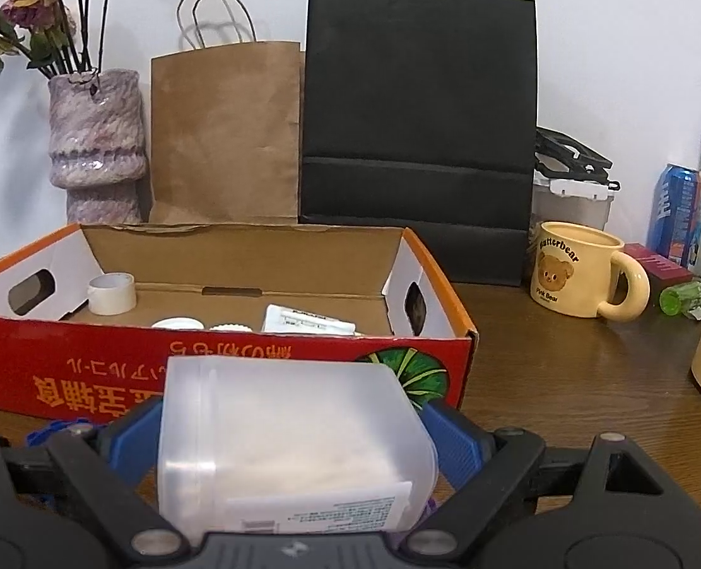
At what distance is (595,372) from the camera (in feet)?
1.10

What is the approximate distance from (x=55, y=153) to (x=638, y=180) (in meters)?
0.80

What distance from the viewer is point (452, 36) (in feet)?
1.46

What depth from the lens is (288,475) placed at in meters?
0.11

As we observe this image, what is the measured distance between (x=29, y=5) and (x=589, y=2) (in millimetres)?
700

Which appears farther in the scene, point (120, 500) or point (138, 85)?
point (138, 85)

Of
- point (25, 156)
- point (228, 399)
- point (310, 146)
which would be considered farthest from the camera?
point (25, 156)

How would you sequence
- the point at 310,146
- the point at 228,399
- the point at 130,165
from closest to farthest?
1. the point at 228,399
2. the point at 310,146
3. the point at 130,165

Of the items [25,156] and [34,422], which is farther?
[25,156]

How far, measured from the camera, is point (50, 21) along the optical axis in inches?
15.50

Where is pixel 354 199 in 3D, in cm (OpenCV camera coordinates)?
(0.5, -9.2, 50.4)

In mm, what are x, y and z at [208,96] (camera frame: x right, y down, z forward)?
(-170, -234, 527)

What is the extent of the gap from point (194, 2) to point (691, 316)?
752 millimetres

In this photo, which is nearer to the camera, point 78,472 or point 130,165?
point 78,472

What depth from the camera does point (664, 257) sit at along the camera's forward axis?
1.872 feet

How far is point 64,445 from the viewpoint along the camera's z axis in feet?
0.25

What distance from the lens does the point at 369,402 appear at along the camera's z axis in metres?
0.14

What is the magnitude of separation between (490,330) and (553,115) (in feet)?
1.14

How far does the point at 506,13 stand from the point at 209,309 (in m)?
0.44

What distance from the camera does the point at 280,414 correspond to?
12.5cm

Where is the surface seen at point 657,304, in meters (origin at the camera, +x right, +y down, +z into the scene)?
(0.375, 0.021, 0.480)

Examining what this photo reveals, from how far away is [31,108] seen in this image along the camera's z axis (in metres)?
0.59

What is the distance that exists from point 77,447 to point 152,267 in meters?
0.39
